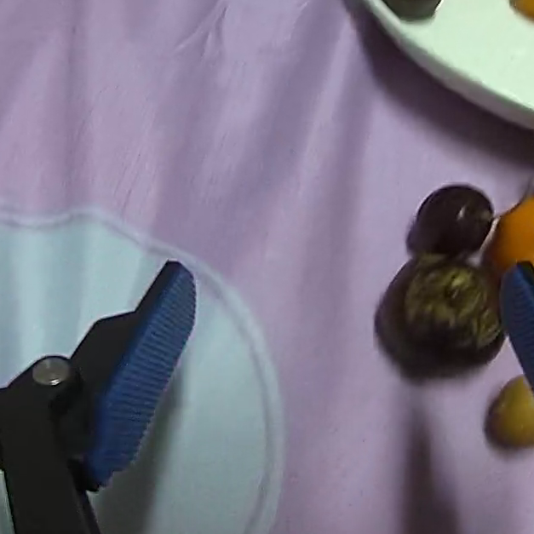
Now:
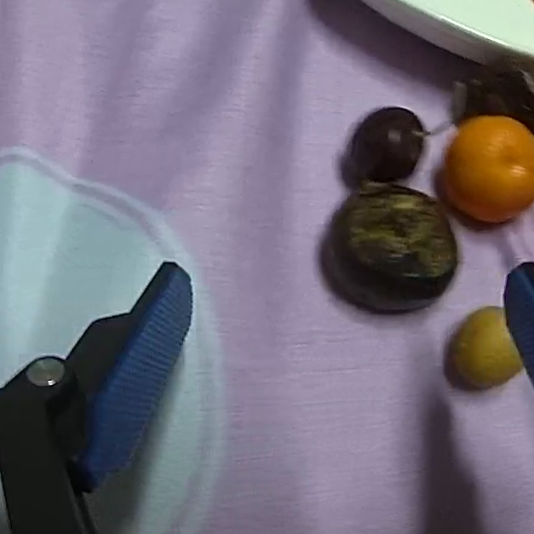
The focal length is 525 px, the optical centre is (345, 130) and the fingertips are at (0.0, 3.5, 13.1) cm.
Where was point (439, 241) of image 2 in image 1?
[488, 312]
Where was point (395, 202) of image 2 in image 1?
[449, 275]
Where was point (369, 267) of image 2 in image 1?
[424, 336]
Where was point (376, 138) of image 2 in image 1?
[438, 216]
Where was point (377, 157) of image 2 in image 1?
[437, 235]
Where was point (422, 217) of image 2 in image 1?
[473, 290]
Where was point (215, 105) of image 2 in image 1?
[282, 174]
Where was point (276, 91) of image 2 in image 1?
[340, 162]
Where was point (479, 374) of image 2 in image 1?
[517, 434]
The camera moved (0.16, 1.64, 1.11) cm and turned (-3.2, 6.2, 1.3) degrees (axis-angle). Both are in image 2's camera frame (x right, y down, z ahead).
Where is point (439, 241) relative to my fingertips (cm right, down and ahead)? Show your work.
Same point in image 1: (488, 312)
Lens distortion: too large to triangulate
Depth ~ 15.5 cm
Right of the camera = (x - centre x) * depth / focal length = (439 - 345) * 15.5 / 525 = 2.8 cm
Down from the camera = (y - centre y) * depth / focal length = (241 - 130) * 15.5 / 525 = 3.3 cm
From the fingertips = (right, down, depth) - fingertips = (2.8, 3.3, 15.5) - (0.0, 3.5, 13.1) = (2.8, -0.2, 2.4) cm
Between the fingers? no
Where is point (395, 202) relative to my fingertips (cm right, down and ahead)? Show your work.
Same point in image 1: (449, 275)
Lens distortion: too large to triangulate
Depth ~ 15.9 cm
Right of the camera = (x - centre x) * depth / focal length = (395 - 345) * 15.9 / 525 = 1.5 cm
Down from the camera = (y - centre y) * depth / focal length = (202 - 130) * 15.9 / 525 = 2.2 cm
From the fingertips = (right, down, depth) - fingertips = (1.5, 2.2, 15.9) - (0.0, 3.5, 13.1) = (1.5, -1.3, 2.8) cm
Between the fingers? no
